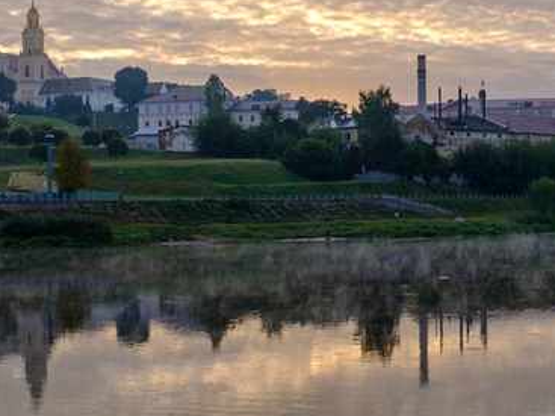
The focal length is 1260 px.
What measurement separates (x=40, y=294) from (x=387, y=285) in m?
11.6

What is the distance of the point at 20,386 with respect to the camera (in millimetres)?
25291

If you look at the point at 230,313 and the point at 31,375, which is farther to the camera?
the point at 230,313

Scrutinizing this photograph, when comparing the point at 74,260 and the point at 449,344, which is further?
the point at 74,260

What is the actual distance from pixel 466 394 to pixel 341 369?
381cm

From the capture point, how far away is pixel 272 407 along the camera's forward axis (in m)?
22.4

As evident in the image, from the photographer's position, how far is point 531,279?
45.5m

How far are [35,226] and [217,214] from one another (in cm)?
1179

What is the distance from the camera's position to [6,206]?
67.0m

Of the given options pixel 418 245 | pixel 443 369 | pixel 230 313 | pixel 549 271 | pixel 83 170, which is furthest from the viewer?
pixel 83 170

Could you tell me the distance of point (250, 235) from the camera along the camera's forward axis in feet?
220

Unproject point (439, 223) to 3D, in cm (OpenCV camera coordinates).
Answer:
(957, 91, 7375)

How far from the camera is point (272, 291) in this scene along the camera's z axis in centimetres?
4253

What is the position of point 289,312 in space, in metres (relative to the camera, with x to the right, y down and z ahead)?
(0.40, 2.97, 36.55)

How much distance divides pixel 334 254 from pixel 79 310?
839 inches

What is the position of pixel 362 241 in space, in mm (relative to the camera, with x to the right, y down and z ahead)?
(4551, 1762, 66988)

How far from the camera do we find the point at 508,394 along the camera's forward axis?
2300 centimetres

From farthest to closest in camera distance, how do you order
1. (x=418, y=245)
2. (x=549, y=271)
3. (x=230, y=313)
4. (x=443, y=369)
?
(x=418, y=245), (x=549, y=271), (x=230, y=313), (x=443, y=369)

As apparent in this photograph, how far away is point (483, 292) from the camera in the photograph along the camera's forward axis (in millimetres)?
41022

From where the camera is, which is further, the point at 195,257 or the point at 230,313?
the point at 195,257

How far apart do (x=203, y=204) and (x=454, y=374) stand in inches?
1894

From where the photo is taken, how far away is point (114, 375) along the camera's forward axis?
26.4m

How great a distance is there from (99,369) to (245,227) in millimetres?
41877
